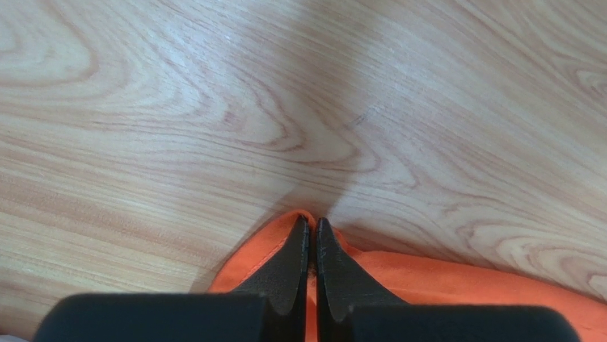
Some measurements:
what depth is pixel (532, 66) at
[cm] 11.6 centimeters, roughly.
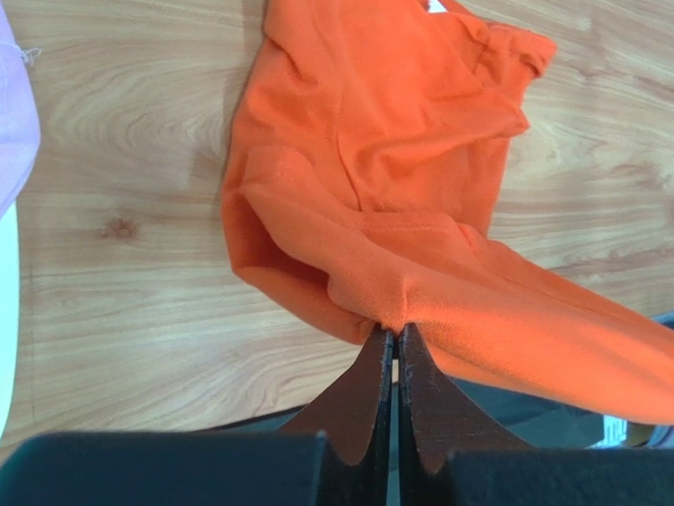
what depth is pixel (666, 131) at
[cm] 56.8 centimeters, roughly.
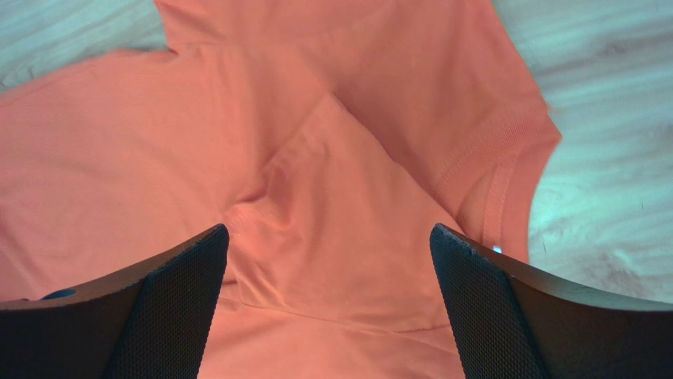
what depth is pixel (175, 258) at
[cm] 10.3 centimeters, roughly.
